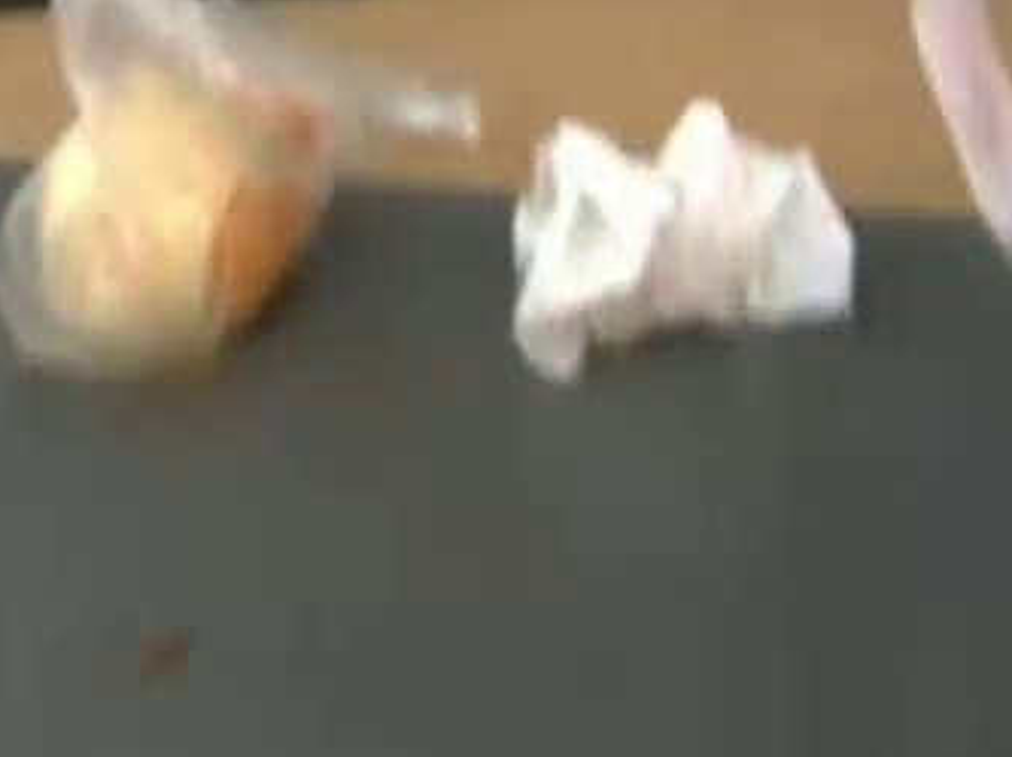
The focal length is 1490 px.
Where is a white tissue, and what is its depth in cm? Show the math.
Location: (724, 232)
Opposite edges: (517, 263), (828, 192)
Apparent size = √((828 - 517)² + (263 - 192)²) = 319 px
Actual size ≈ 8.9 cm
Depth = focal length × actual size / apparent size = 1490 × 8.9 / 319 = 41.6 cm
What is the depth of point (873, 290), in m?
0.42
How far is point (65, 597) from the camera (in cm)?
36.2
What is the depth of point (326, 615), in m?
0.35
